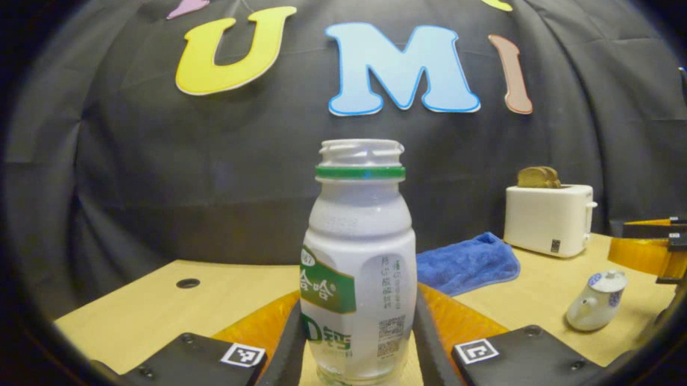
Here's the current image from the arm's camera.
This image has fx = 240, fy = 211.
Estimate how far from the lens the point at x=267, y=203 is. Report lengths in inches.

That's 18.6 inches.

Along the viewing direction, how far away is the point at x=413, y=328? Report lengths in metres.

0.103 metres.

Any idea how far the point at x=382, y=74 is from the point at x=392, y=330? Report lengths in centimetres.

Straight line: 51.6 centimetres.

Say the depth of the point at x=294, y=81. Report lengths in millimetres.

It's roughly 446 millimetres from the lens.

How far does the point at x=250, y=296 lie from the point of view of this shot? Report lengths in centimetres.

35.7 centimetres from the camera.

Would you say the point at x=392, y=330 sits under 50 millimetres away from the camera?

no

